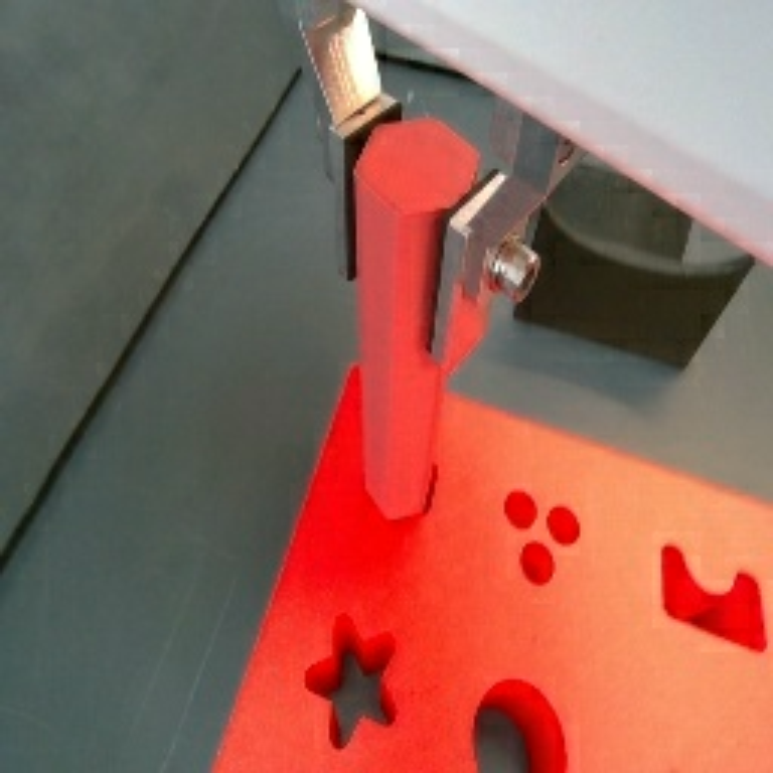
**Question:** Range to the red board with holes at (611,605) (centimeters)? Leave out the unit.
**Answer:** 20.2

